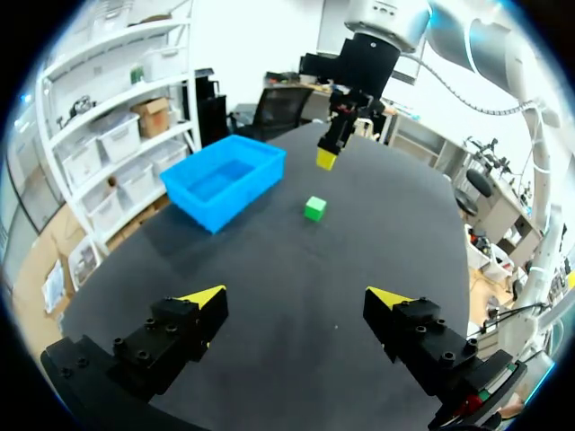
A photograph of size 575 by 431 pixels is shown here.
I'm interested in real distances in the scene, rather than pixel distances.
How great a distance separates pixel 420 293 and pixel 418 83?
3.189 m

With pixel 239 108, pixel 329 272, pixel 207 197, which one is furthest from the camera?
pixel 239 108

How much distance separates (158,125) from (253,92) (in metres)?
1.546

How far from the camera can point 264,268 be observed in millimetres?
278

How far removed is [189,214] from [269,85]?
2.633m

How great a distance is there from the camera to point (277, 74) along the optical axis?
77.51 inches

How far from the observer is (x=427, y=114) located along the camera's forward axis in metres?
2.041

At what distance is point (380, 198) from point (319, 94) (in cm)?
273.4

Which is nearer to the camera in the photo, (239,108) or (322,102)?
(239,108)

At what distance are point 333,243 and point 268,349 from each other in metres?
0.205

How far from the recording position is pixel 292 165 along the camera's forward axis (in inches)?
19.47

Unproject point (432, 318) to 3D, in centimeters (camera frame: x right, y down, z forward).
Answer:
(6.6, 4.8, 6.4)

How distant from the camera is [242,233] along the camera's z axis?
1.049 ft

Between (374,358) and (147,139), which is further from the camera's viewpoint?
(147,139)

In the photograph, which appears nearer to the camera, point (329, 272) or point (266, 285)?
point (266, 285)

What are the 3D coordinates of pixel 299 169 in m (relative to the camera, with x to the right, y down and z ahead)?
(0.010, -0.133, 0.487)

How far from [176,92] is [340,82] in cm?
185.5

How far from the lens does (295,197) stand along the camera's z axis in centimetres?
40.4

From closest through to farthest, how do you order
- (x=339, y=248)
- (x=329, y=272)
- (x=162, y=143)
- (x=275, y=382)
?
1. (x=275, y=382)
2. (x=329, y=272)
3. (x=339, y=248)
4. (x=162, y=143)

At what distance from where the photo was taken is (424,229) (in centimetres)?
38.5

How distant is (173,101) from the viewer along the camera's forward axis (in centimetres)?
119.0

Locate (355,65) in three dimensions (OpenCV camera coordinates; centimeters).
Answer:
(6.7, -17.2, 15.2)

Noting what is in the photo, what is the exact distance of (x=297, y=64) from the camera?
2341 mm
